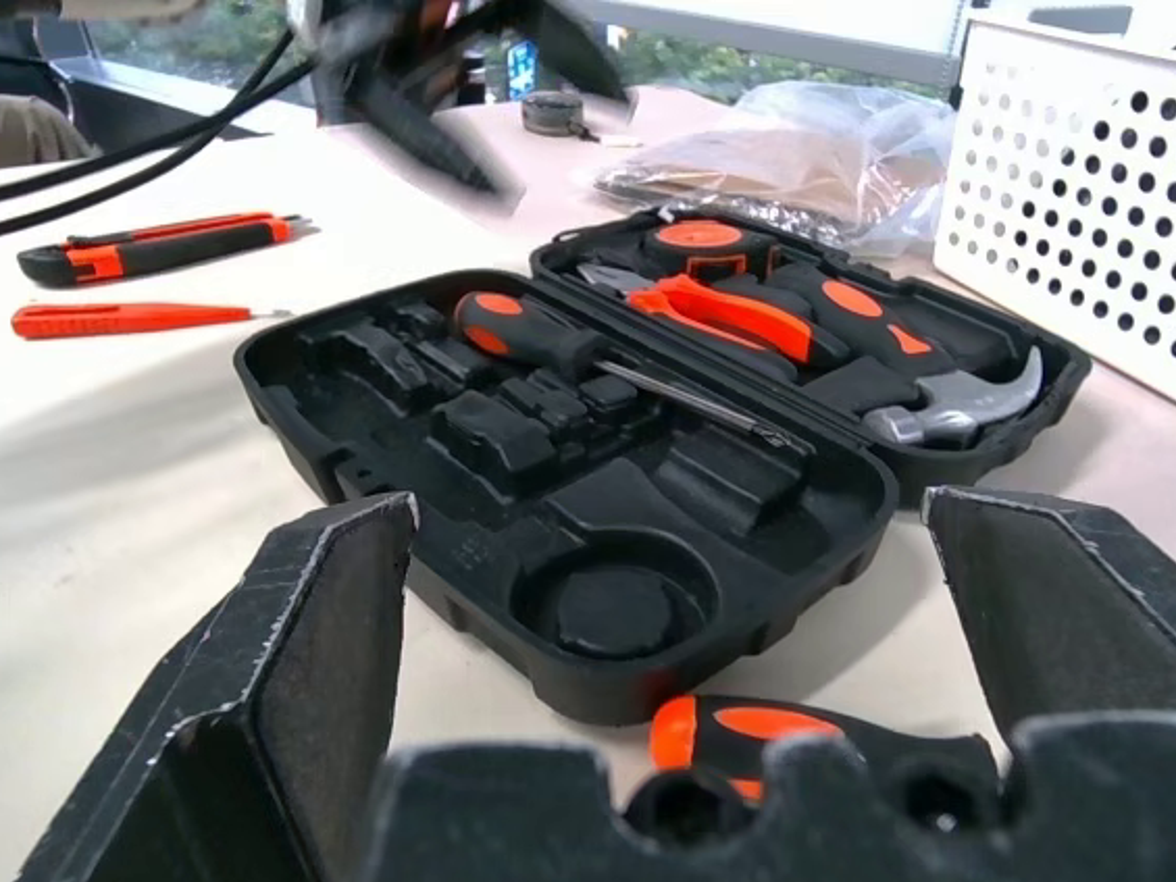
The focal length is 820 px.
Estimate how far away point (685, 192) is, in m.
0.57
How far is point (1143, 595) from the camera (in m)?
0.07
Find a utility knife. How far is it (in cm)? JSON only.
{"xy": [142, 250], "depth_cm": 47.6}
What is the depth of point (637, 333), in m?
0.35
